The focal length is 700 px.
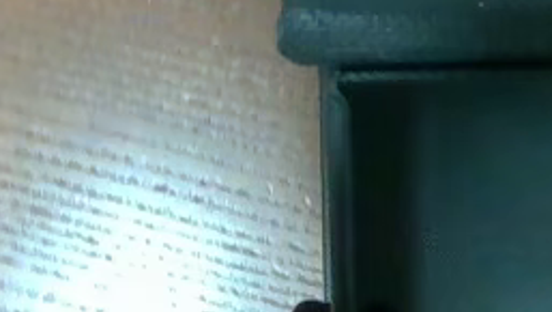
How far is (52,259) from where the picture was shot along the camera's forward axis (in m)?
0.163

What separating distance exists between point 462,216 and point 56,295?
9.2 centimetres

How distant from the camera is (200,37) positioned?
0.497ft

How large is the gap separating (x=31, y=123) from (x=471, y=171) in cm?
9.6

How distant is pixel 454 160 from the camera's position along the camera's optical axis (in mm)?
145

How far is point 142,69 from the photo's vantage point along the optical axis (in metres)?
0.154

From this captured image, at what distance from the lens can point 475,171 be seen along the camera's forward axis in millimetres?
145

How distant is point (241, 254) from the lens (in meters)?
0.159

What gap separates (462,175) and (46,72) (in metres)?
0.093

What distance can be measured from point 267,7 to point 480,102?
0.049m

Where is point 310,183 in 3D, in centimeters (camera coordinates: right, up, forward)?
(0.8, -0.6, 15.4)

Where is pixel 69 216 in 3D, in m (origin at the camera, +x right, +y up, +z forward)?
(-0.045, -0.013, 0.161)

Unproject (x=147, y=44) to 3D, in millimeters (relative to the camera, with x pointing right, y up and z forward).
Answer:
(-28, 24, 153)

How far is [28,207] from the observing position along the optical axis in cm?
16.2

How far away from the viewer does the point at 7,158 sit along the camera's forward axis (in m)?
0.160

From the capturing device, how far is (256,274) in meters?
0.159
